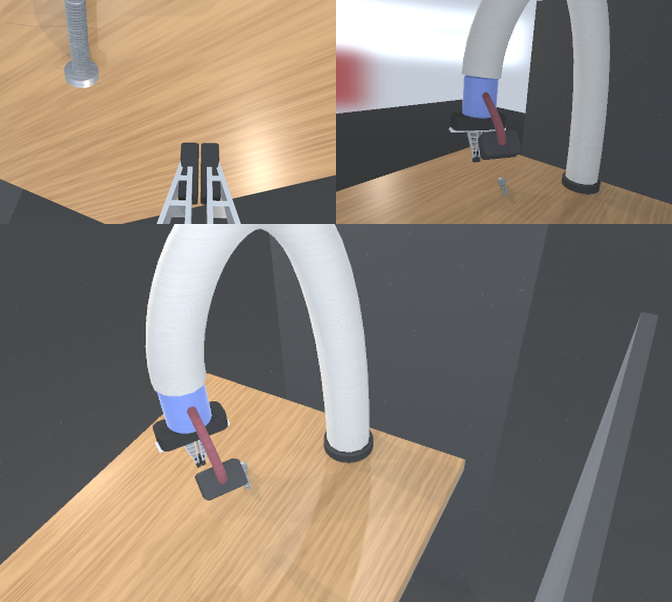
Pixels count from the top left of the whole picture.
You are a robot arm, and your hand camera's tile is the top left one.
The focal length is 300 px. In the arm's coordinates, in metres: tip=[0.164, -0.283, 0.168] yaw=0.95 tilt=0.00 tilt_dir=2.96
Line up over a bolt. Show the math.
Bolt: pixel (79, 43)
Spot straight below the gripper: (201, 37)
Offset right in the image ≈ -0.064 m
Offset up in the image ≈ 0.006 m
Image right, in the arm's axes = (cos(yaw), sin(yaw)) = (cos(0.95), sin(0.95)) = (0.582, 0.813)
Image up, in the arm's axes = (-sin(yaw), cos(yaw)) = (-0.813, 0.582)
Move = offset right × image right + offset up × image up = -0.064 × (0.582, 0.813) + 0.006 × (-0.813, 0.582) = (-0.042, -0.049) m
Target = tip + move = (0.164, -0.283) + (-0.042, -0.049) = (0.122, -0.332) m
Length of the move = √((-0.042)² + (-0.049)²) = 0.065 m
Lined up already (within 0.02 m)? 0.065 ≥ 0.02, so no
